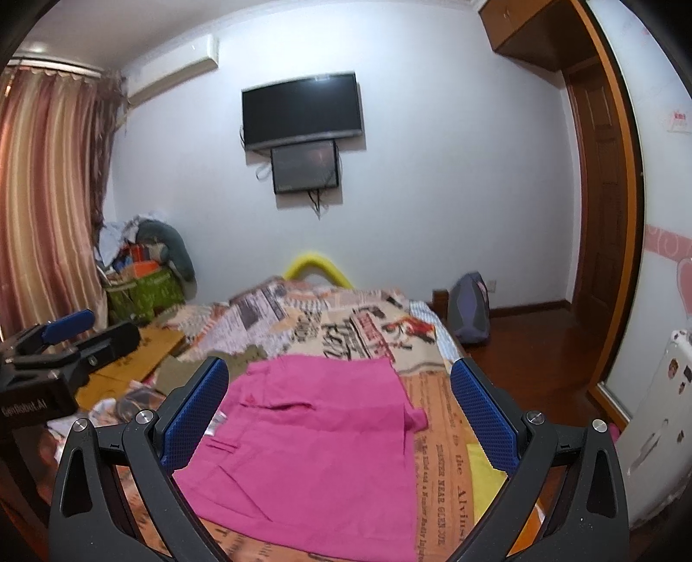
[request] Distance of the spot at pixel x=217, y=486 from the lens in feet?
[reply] 0.8 ft
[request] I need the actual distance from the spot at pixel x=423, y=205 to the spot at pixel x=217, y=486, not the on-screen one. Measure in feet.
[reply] 5.5 ft
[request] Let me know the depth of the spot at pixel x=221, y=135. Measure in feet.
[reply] 4.9 ft
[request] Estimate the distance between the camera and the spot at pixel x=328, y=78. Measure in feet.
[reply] 4.2 ft
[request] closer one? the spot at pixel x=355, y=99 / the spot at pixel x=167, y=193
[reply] the spot at pixel x=355, y=99
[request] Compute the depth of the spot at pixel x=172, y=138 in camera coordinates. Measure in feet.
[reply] 4.9 ft
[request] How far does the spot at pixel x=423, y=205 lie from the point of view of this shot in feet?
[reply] 5.2 ft
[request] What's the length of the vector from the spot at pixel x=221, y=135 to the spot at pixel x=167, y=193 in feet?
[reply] 2.0 ft
